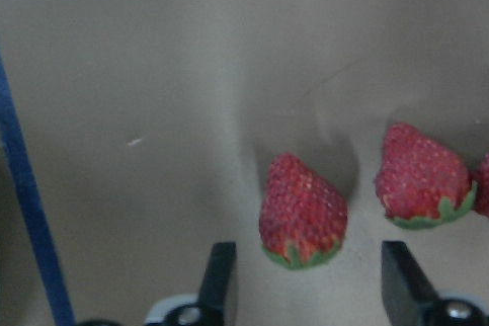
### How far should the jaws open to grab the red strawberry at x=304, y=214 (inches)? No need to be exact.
Something like 1 inch.

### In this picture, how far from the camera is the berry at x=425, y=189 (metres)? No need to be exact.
Looks like 0.15 metres.

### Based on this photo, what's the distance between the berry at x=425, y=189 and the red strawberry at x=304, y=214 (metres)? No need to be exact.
Close to 0.04 metres.

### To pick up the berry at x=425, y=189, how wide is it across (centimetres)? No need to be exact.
Somewhere near 3 centimetres.

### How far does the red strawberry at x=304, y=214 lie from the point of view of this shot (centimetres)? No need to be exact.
Depth: 15 centimetres.

